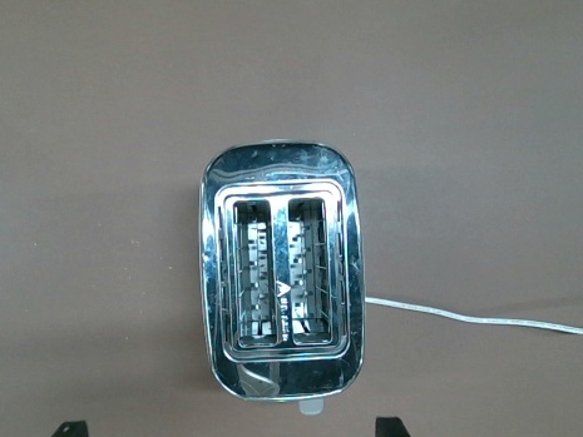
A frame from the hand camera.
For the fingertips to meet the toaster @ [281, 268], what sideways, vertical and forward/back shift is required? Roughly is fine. 3 cm right, 1 cm up and 30 cm forward
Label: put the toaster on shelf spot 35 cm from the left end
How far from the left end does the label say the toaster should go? The label says it should go 35 cm from the left end.
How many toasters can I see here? One
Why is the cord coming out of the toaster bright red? The cord isn't red; it looks pale, whitish grey.
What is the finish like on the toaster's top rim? Shiny and reflective
